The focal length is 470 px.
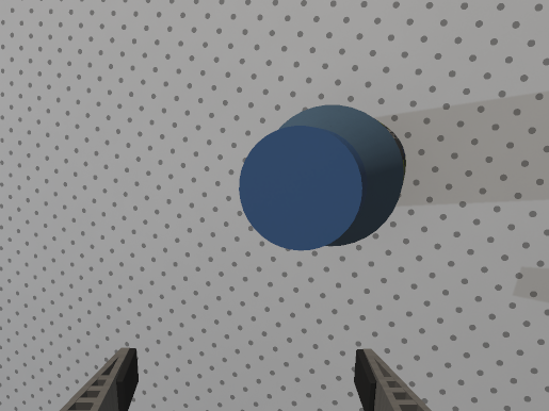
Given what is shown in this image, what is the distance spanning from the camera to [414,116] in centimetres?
24.2

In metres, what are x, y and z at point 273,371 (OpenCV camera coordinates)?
(-0.001, 0.099, 0.280)

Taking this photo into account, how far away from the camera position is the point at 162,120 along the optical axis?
28.0 cm

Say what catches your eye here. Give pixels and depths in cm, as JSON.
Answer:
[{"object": "bottle", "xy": [322, 179], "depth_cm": 11.1}]

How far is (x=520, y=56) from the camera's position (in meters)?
0.227

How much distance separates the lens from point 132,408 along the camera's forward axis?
312mm

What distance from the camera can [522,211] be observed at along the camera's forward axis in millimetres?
234

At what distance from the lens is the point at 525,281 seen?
0.780 feet

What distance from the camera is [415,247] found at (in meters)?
0.250

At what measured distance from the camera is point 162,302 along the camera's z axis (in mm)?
295
